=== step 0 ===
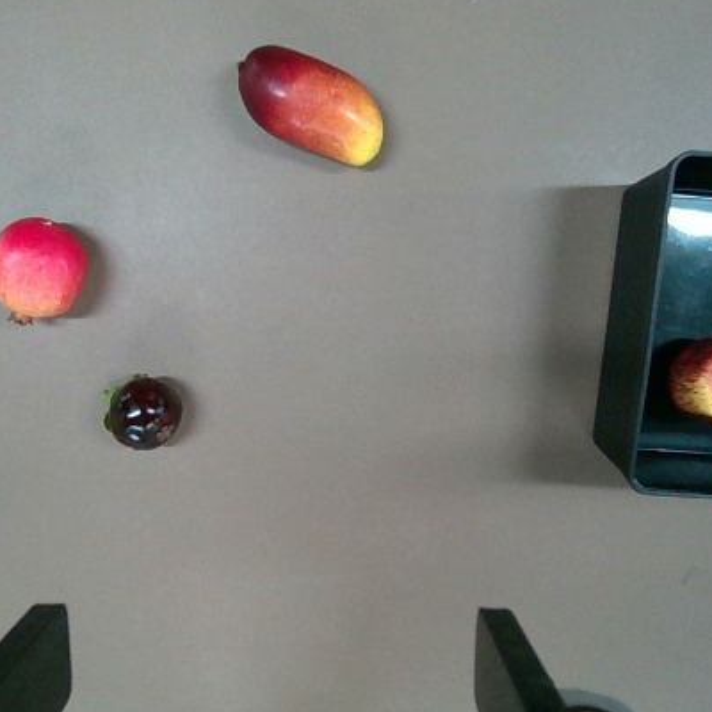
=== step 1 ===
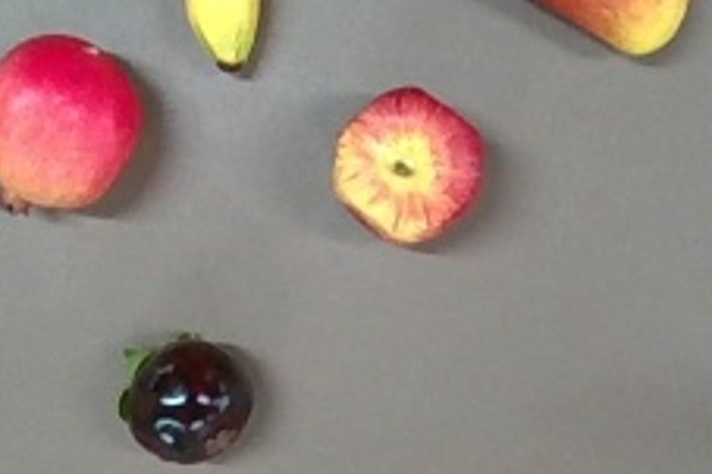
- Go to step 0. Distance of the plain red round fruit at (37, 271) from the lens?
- roughly 20.8 in
